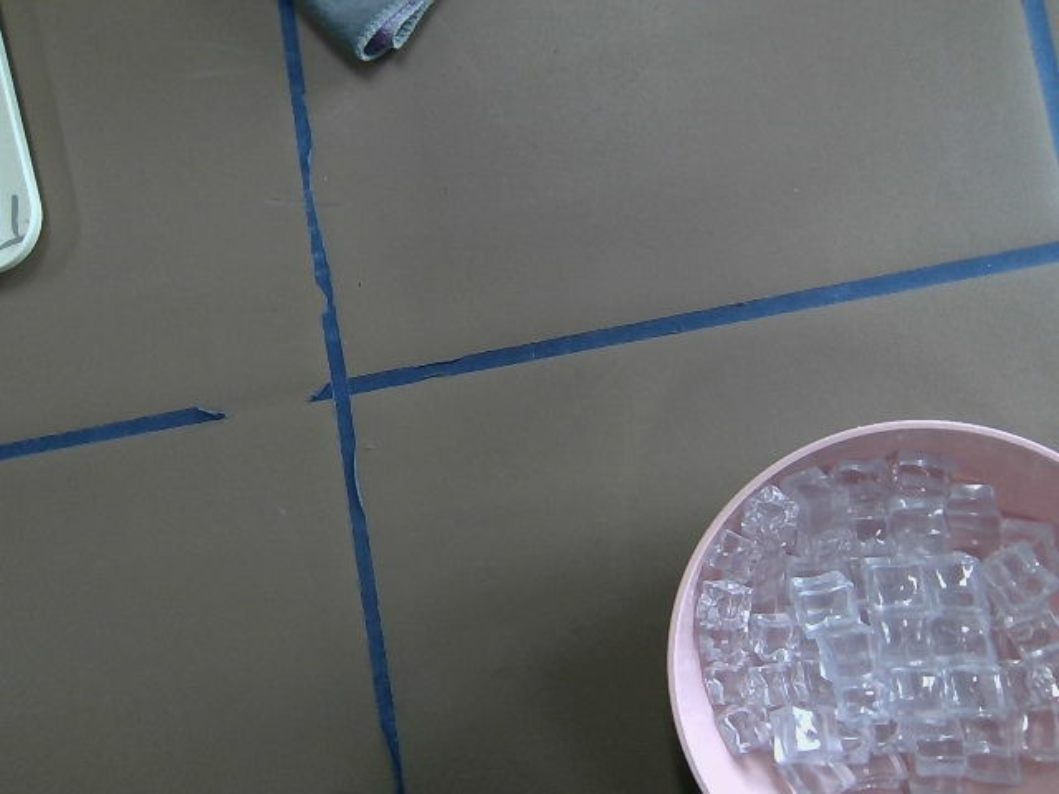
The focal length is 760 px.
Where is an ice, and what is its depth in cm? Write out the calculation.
Location: (745, 728)
Endpoints: (720, 734), (769, 722)
Span in pixels = √((769 - 720)² + (734 - 722)²) = 50 px
Real span ≈ 2.3 cm
Depth = focal length · real span / span in pixels = 760 · 2.3 / 50 = 35.0 cm
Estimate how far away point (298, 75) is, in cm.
45.9
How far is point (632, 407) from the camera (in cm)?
41.9
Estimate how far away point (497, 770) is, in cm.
42.2
